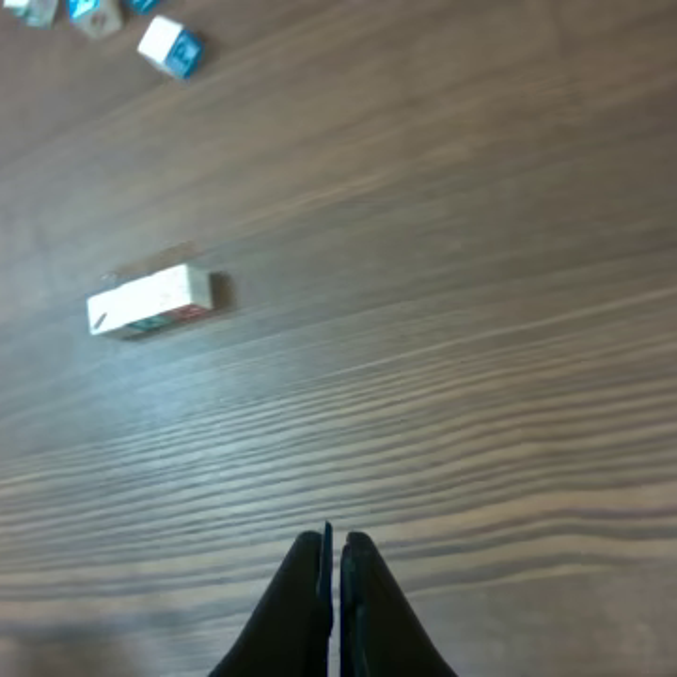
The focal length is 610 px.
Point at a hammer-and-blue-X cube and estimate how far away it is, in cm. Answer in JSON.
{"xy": [172, 47], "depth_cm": 47.9}
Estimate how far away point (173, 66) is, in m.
0.487
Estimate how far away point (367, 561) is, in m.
0.080
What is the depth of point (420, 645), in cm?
6.0
